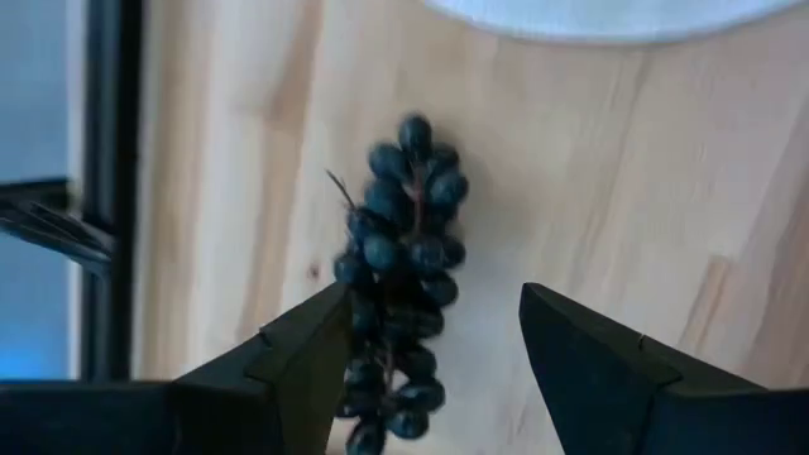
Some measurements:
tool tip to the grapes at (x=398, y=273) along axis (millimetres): 70
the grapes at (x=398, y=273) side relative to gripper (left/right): left
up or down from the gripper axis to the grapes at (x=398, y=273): down
